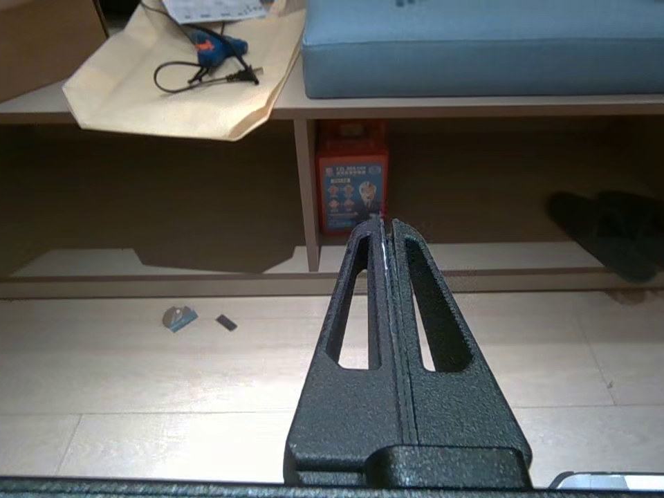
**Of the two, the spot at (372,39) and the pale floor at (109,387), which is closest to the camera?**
the spot at (372,39)

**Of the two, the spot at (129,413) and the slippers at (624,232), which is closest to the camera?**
the spot at (129,413)

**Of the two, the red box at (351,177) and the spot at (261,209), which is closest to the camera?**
the red box at (351,177)

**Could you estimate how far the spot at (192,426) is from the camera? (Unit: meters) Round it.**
0.76 m

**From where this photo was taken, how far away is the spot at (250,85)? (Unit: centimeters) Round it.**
69 cm

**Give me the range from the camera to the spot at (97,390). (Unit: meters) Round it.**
0.82 m

